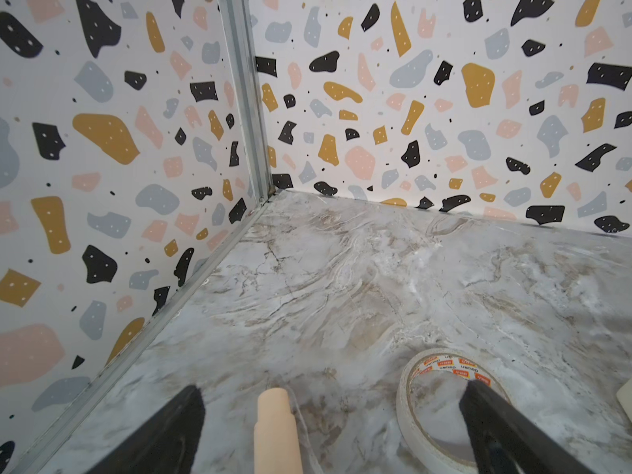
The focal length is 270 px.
the spot at pixel x=151, y=172 depth estimate: 34.6 cm
est. distance the spot at pixel x=121, y=356 to the spot at pixel x=151, y=172: 21.0 cm
the spot at pixel x=269, y=292 distance to camera: 33.2 cm
the spot at pixel x=448, y=26 rearward offset from the spot at pixel x=466, y=315: 7.7 cm
